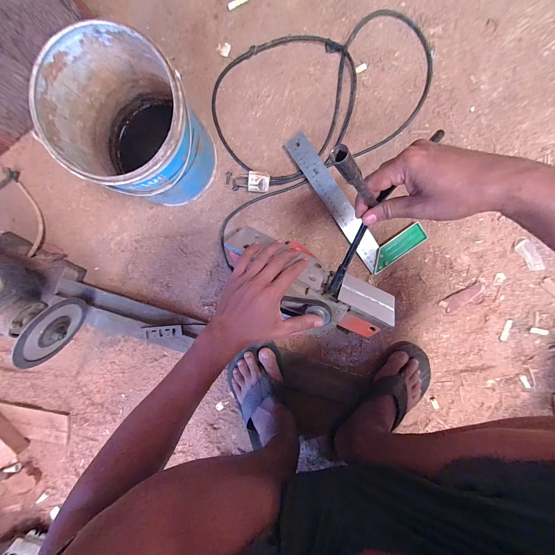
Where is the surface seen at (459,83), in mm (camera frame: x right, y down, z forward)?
(345, -367, 477)

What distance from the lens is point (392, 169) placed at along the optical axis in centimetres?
24.4

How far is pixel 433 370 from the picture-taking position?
1.763ft

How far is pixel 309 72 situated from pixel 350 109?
104 mm

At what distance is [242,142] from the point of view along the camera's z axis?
19.18 inches

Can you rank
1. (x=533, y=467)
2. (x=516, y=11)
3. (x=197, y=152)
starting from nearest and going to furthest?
(x=533, y=467), (x=197, y=152), (x=516, y=11)

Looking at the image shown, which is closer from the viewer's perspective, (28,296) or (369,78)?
(28,296)

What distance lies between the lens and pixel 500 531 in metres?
0.209

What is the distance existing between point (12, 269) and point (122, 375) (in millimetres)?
281

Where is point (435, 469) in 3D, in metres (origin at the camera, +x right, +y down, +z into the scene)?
(0.175, 0.213, 0.280)

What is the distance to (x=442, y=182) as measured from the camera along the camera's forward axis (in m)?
0.222

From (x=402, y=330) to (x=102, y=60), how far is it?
66.8 cm

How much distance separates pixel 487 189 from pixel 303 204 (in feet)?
1.058

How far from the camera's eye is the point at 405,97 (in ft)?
1.567

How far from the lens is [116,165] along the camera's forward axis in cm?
45.8

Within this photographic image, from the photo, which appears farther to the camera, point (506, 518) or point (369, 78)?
point (369, 78)

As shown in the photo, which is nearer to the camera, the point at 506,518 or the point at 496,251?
the point at 506,518

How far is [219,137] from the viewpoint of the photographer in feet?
1.591

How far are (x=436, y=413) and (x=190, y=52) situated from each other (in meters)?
0.883

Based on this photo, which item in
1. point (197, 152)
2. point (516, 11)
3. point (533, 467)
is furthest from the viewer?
point (516, 11)

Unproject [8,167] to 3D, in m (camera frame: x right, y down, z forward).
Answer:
(-0.537, -0.221, 0.504)

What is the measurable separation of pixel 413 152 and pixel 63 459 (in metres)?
0.870

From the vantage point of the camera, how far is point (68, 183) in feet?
1.622
